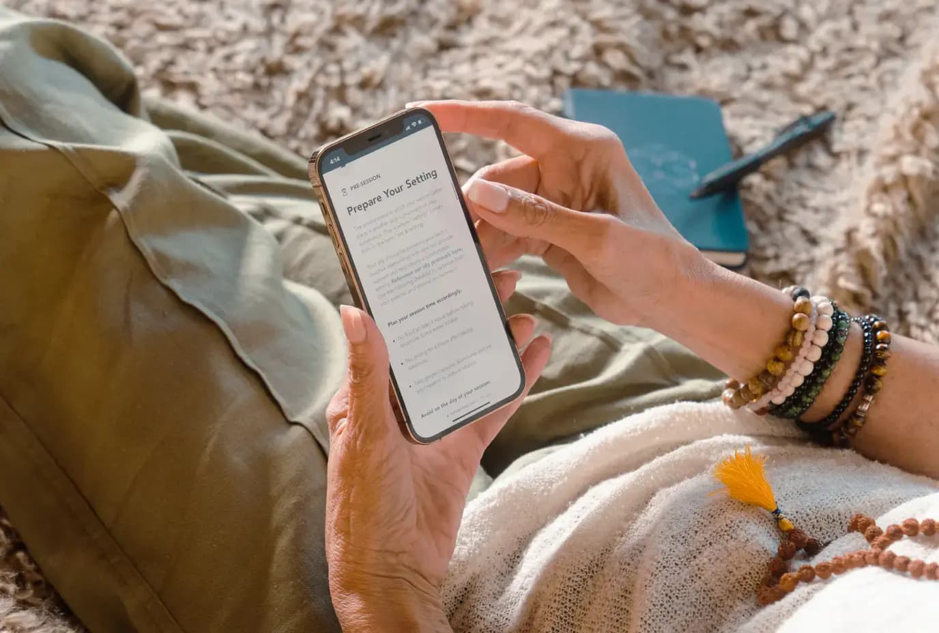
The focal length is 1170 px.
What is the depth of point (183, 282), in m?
0.567
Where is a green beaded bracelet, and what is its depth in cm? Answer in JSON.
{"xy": [818, 371], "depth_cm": 58.6}
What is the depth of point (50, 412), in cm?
54.7
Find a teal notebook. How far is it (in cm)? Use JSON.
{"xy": [674, 162], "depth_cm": 82.7}
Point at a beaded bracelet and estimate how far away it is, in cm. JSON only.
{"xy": [869, 383], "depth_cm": 58.7}
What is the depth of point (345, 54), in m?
0.855
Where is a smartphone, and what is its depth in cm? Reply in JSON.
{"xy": [419, 271], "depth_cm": 55.2}
